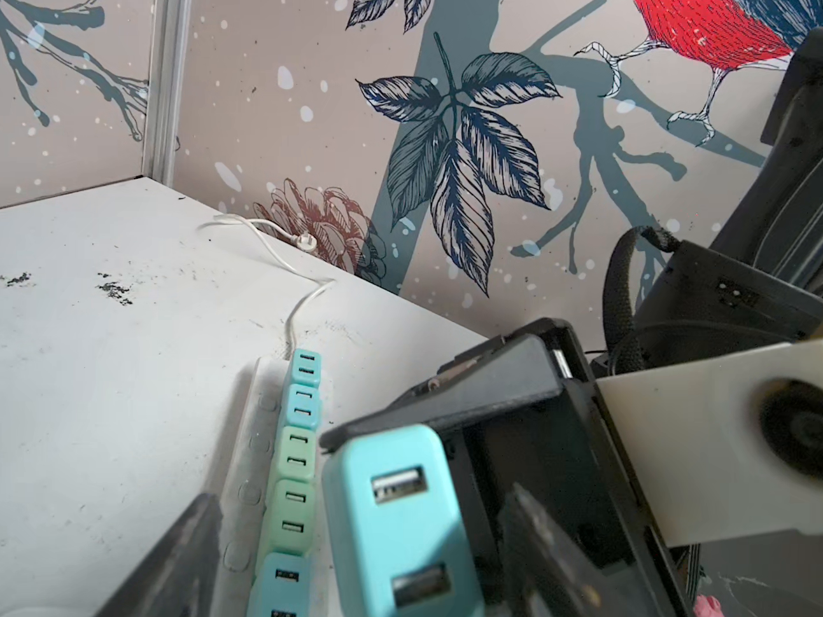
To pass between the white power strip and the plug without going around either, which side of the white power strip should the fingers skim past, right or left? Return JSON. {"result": "right"}
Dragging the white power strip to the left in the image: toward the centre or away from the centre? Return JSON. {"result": "away from the centre"}
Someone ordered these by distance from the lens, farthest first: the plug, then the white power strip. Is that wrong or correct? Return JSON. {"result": "wrong"}
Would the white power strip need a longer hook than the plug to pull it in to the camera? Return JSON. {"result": "yes"}
